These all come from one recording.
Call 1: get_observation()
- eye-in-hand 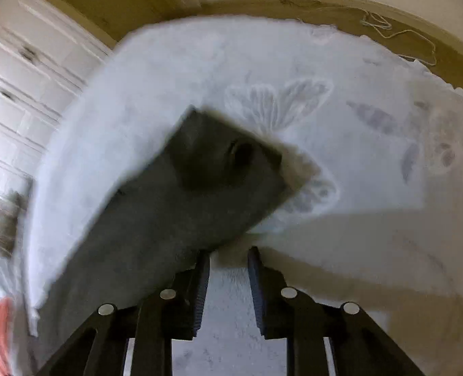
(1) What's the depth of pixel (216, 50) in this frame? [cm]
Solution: 23.4
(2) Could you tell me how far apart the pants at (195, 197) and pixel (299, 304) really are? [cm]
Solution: 9.8
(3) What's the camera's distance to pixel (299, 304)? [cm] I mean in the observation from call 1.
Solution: 6.9
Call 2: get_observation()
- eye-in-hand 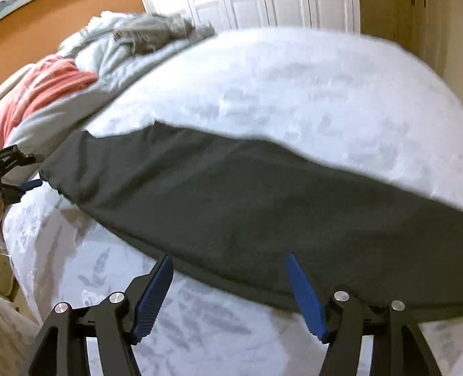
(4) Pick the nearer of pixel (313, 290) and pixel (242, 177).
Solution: pixel (313, 290)
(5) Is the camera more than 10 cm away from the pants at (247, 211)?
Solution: yes
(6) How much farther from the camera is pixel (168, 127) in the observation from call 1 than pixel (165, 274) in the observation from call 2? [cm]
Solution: 11.2
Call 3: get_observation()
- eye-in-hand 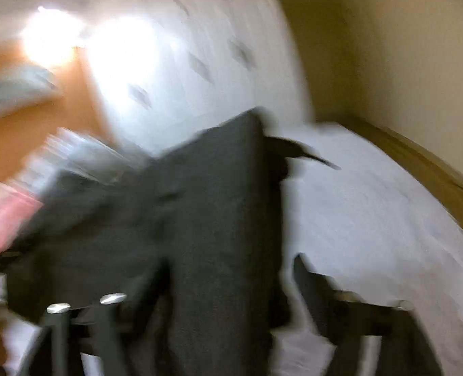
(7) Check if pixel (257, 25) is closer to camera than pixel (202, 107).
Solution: yes
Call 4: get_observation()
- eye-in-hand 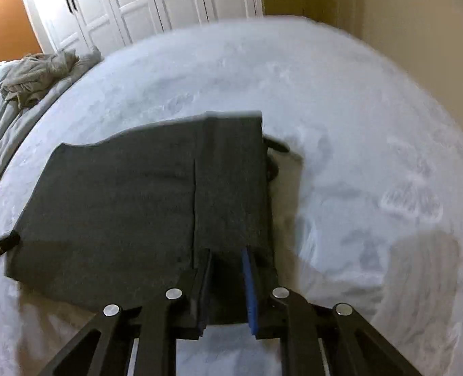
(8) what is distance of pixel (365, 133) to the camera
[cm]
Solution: 21.6
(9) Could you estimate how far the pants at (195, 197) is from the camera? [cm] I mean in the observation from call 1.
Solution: 14.3
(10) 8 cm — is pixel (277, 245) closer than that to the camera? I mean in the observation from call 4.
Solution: no
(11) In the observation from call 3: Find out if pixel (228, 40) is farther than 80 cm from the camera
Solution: yes
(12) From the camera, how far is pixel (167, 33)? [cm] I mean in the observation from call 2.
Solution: 98.9
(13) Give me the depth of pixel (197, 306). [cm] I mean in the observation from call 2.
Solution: 17.0
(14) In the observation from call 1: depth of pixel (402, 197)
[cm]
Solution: 8.4
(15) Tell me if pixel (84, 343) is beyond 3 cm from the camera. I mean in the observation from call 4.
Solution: yes
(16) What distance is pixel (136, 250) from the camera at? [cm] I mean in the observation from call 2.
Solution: 22.1
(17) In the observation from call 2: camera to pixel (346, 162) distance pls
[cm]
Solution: 24.7
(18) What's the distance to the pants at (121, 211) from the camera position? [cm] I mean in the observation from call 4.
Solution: 16.0
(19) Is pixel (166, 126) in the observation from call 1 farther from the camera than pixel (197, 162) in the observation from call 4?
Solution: yes
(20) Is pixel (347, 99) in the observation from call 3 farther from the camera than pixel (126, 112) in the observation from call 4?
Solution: yes
